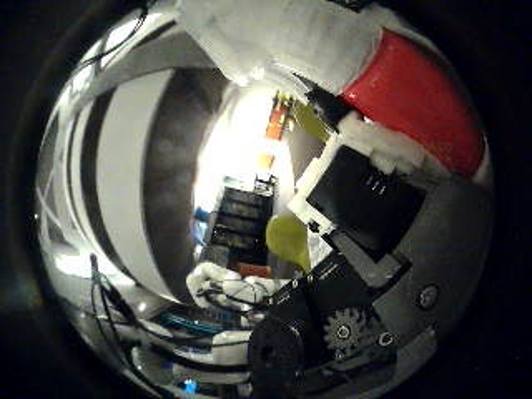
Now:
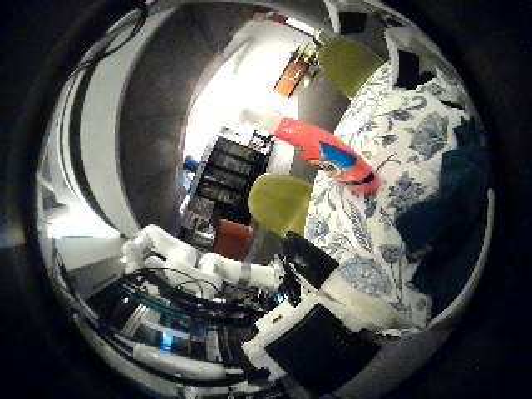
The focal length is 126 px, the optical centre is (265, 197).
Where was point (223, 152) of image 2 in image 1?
[230, 200]
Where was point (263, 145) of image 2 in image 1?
[266, 188]
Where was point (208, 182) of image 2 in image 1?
[221, 229]
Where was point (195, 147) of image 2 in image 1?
[204, 199]
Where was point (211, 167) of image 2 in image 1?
[222, 215]
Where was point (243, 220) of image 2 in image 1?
[259, 261]
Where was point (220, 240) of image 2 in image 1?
hidden
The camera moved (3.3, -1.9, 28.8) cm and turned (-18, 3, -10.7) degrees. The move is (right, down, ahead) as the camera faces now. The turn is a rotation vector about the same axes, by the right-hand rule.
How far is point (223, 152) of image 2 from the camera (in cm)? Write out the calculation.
Same point in image 1: (230, 200)
Lens distortion: small
With the camera's turn undone = (230, 200) rotated by (18, -3, 10.7) degrees = (225, 151)
Parallax in x = 225 - 223 = 2 px, too small to triangulate
Depth by eye: about 356.9 cm
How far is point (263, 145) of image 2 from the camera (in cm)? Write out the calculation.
Same point in image 1: (266, 188)
Lens distortion: small
With the camera's turn undone = (266, 188) rotated by (18, -3, 10.7) degrees = (265, 146)
Parallax in x = 265 - 263 = 2 px, too small to triangulate
Depth by eye: about 422.5 cm
